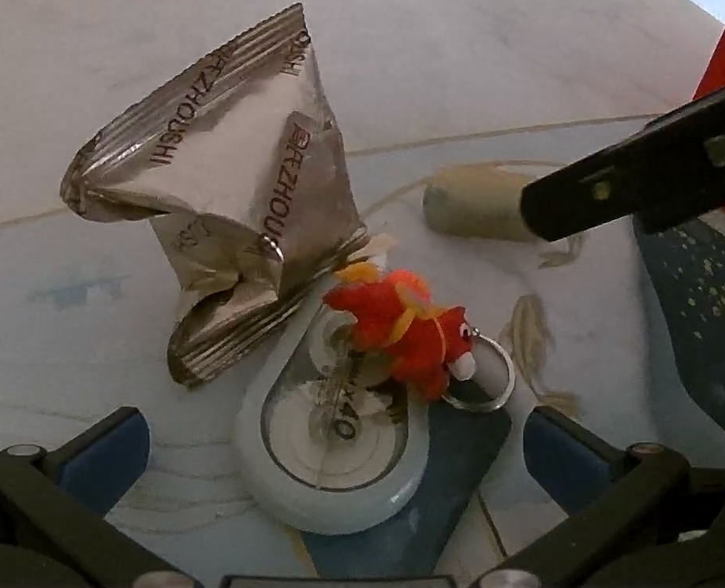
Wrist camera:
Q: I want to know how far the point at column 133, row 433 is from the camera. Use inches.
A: approx. 4.8in
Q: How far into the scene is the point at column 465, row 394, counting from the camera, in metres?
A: approx. 0.177m
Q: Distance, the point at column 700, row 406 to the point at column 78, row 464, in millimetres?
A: approx. 199mm
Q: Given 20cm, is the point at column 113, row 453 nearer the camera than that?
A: yes
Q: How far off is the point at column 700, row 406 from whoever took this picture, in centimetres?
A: approx. 18.8cm
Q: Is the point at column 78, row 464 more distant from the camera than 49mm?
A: yes
